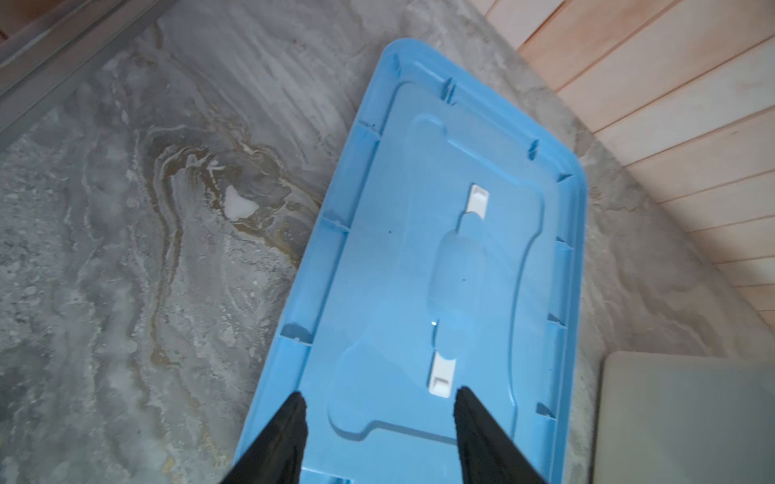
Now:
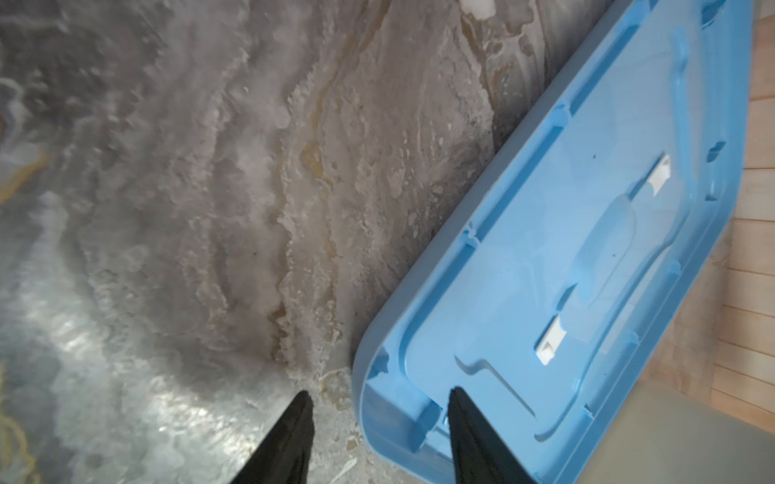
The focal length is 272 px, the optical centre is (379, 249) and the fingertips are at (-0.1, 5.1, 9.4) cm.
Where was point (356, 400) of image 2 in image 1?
out of view
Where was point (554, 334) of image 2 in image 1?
[440, 368]
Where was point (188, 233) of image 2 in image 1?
[90, 441]
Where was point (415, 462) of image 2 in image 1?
out of view
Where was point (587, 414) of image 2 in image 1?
[546, 417]
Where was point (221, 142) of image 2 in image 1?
[97, 380]
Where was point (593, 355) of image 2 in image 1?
[510, 362]
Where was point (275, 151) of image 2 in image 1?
[133, 366]
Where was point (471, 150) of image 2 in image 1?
[281, 285]
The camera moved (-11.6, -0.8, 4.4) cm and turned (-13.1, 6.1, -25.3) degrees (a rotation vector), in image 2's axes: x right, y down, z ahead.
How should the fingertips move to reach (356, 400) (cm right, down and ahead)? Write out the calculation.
Match in image 1: out of view, so can't triangulate
Depth ≈ 10.6 cm
Right of the camera ≈ -0.9 cm
Down from the camera ≈ 5.5 cm
From the fingertips = (right, down, depth) - fingertips = (-0.9, 5.5, 10.6) - (-0.1, 5.1, 9.4) = (-0.8, 0.4, 1.2) cm
Between the fingers? maybe
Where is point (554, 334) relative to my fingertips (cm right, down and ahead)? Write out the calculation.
Match in image 1: (440, 368)
Lens distortion: small
Without the rotation = (440, 368) rotated by (13.1, -6.1, 25.3) degrees = (369, 308)
Shift in x = 369 - 554 = -185 px
Pixels from centre = 369 - 379 = -10 px
Depth = (focal length · move right - pixels from centre · move ahead) / shift = (272 · (-11.6) - (-10) · 4.4) / (-185) = (-3155.2 - (-44)) / (-185) = -3111.2 / (-185) = 16.8 cm
Right of the camera ≈ 10.8 cm
Down from the camera ≈ 5.0 cm
From the fingertips = (right, down, depth) - fingertips = (10.8, 5.0, 16.8) - (-0.1, 5.1, 9.4) = (10.9, -0.1, 7.4) cm
Between the fingers? no
